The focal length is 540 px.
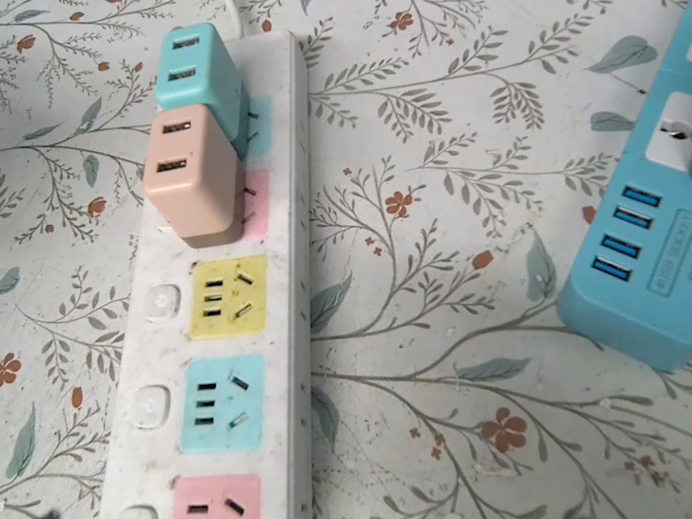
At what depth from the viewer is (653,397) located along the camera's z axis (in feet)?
0.705

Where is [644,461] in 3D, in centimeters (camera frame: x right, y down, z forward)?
(10.7, 6.8, 20.8)

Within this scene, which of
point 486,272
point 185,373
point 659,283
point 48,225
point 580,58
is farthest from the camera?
point 48,225

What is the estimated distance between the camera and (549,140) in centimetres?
26.6

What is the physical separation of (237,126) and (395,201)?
0.274 ft

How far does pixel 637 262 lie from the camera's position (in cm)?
20.5

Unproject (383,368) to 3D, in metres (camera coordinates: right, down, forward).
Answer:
(0.015, 0.043, 0.238)

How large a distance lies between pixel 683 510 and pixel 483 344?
0.275 ft

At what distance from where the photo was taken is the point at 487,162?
26.7cm

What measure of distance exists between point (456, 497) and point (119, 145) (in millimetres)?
256

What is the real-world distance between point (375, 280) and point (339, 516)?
0.309 feet

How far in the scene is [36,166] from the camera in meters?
0.327

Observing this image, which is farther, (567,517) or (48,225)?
(48,225)

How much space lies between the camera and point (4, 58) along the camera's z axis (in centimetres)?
37.5

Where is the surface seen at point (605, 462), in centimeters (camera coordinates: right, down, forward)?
(9.5, 6.9, 21.0)

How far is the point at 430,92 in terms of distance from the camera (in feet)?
0.954

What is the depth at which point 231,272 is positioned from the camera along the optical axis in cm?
23.6

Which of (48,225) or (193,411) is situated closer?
(193,411)

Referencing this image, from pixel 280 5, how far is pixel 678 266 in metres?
0.262

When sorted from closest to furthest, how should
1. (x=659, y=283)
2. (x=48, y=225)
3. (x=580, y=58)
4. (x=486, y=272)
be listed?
(x=659, y=283)
(x=486, y=272)
(x=580, y=58)
(x=48, y=225)

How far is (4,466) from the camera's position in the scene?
253 mm

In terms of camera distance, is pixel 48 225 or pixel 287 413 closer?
pixel 287 413

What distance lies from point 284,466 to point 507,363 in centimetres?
9.8
